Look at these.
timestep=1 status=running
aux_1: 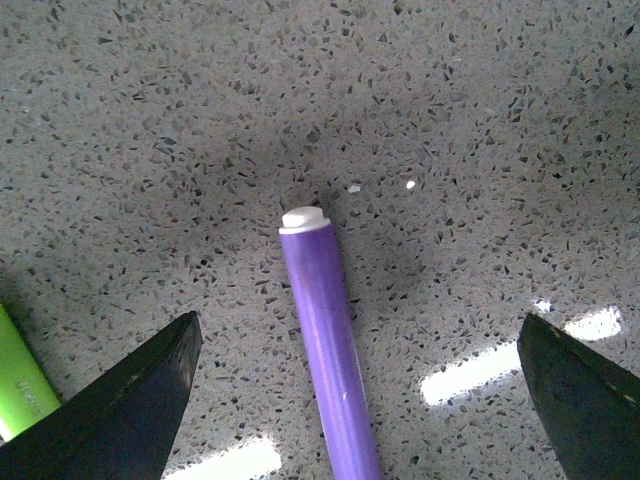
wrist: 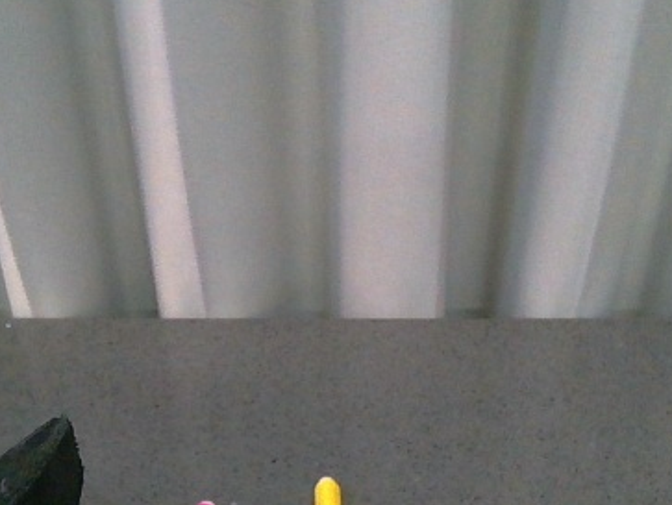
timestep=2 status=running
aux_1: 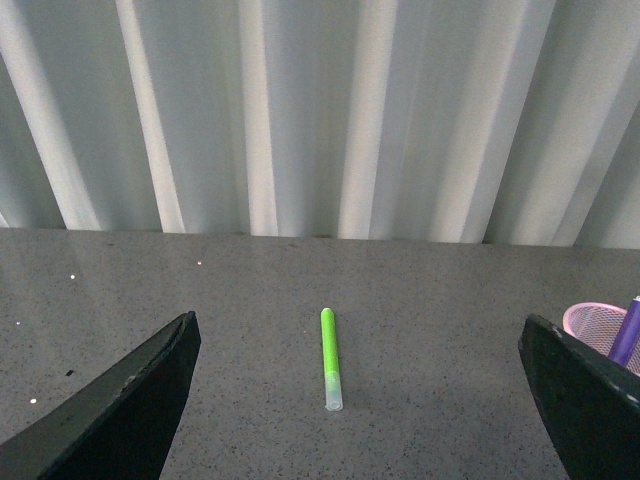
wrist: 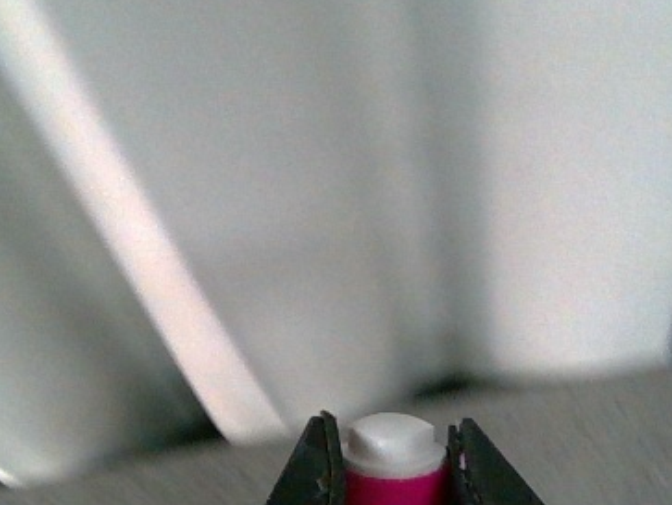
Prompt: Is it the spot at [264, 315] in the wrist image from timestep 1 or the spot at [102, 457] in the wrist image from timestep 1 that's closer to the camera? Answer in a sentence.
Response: It looks like the spot at [102, 457] in the wrist image from timestep 1 is nearer.

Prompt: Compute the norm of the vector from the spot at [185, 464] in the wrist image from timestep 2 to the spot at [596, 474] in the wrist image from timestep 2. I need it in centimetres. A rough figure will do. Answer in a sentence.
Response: That's roughly 21 centimeters.

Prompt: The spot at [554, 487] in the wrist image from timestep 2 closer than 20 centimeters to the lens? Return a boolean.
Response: False

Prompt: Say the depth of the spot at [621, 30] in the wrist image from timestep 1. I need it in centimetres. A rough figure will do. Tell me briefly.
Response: Around 54 centimeters.

